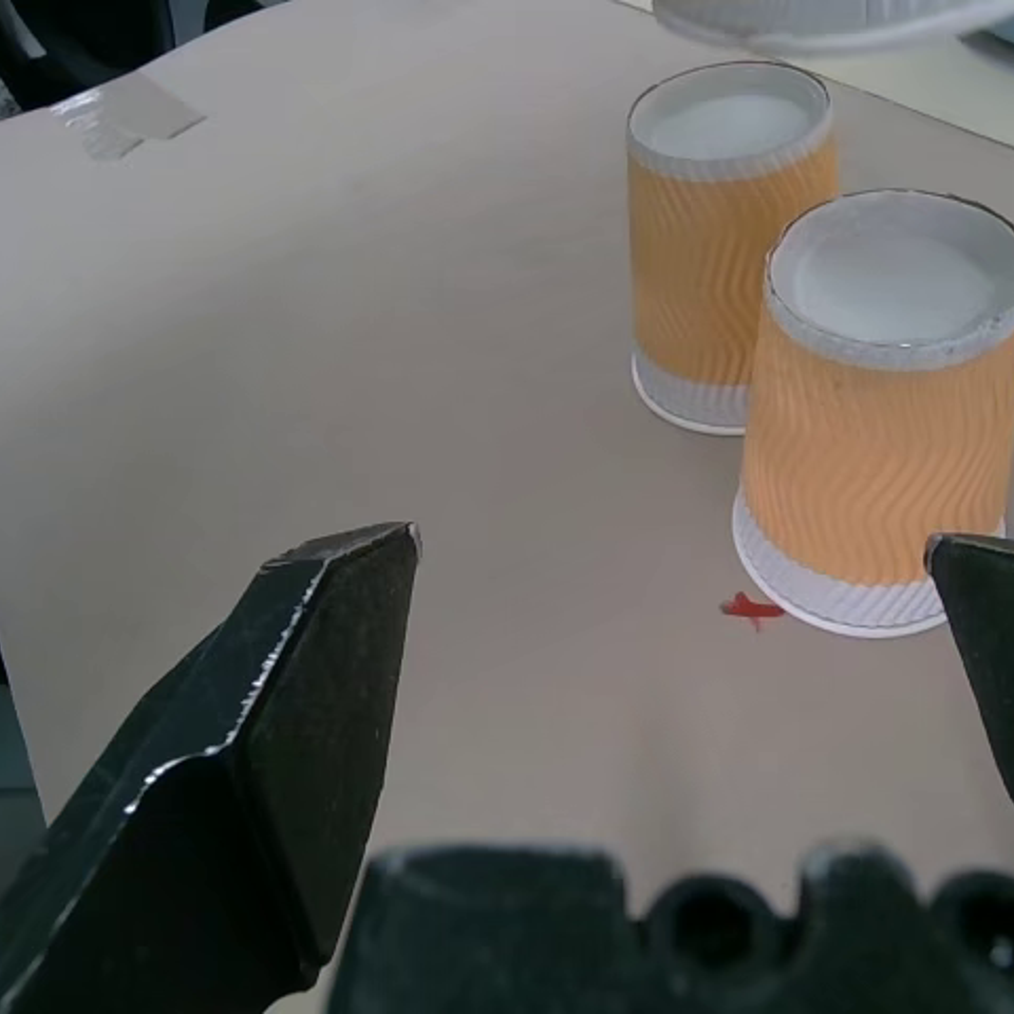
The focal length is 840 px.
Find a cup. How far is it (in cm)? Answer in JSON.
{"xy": [892, 353], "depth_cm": 15.8}
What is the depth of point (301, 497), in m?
0.270
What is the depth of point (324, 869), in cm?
6.8
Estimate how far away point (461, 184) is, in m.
0.389
